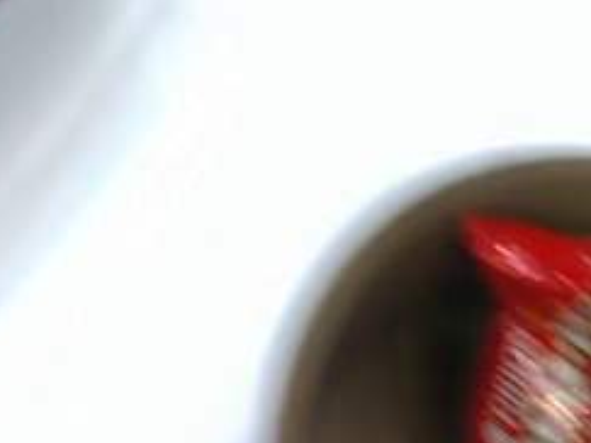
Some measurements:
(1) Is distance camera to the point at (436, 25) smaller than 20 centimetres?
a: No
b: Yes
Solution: a
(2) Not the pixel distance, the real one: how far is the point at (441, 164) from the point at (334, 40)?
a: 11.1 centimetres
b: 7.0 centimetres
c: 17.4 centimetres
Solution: a
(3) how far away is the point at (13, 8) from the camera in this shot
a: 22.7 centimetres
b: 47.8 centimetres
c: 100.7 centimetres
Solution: b
